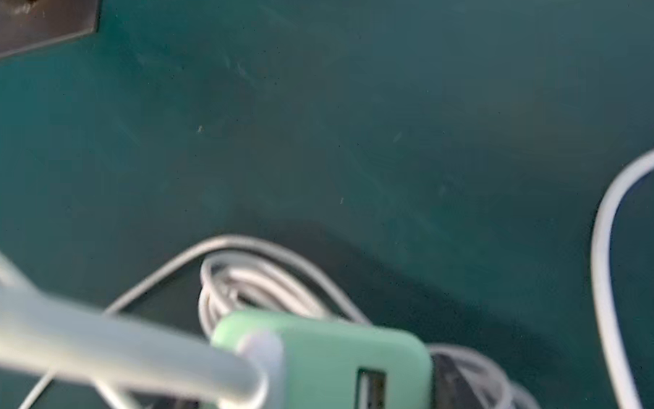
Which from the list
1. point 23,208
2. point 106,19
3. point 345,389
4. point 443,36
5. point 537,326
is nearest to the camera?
point 345,389

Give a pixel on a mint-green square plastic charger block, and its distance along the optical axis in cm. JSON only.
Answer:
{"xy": [331, 407], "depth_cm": 8.8}

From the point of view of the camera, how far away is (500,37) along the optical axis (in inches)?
11.54

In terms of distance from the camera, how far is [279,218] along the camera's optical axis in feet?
0.969

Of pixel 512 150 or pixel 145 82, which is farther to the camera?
pixel 145 82

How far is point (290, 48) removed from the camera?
1.059 ft

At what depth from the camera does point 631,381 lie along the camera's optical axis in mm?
235

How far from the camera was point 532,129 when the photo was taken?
27.6cm

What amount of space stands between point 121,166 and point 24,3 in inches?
7.26

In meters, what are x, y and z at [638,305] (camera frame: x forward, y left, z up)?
(0.247, -0.146, -0.042)

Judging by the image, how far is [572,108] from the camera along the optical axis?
0.274m

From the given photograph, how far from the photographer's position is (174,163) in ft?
1.051

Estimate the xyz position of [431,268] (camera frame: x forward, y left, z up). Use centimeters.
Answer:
(27.1, -5.5, -2.9)

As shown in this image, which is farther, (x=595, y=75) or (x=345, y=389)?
(x=595, y=75)

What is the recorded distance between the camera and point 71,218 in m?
0.326

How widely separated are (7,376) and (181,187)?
0.482ft

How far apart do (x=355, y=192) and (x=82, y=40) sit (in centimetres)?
25.3

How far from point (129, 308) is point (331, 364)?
0.811ft
